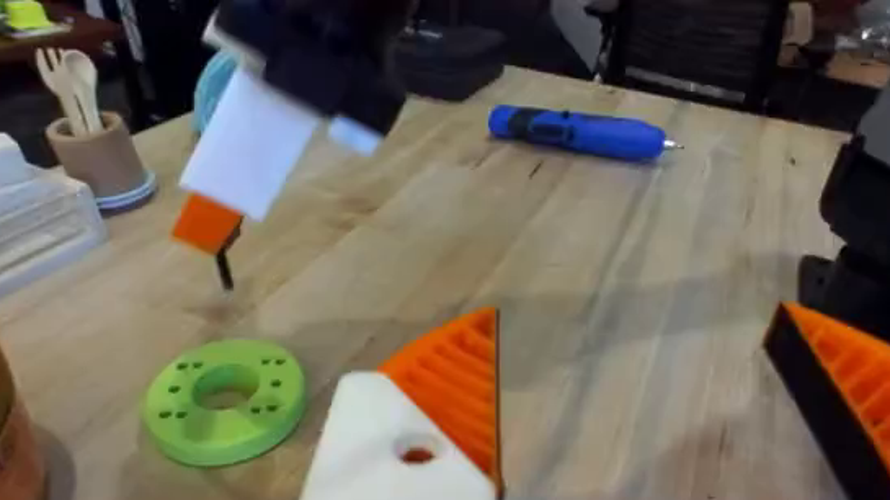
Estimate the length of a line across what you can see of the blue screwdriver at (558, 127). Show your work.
Physical size ~ 24.0 cm
Edge pixels: (491, 117), (681, 147)
Size in pixels = sqrt((681 - 491)**2 + (147 - 117)**2) = 192 px
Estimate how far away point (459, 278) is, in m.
0.488
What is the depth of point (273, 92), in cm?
20.8
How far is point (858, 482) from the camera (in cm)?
12.5
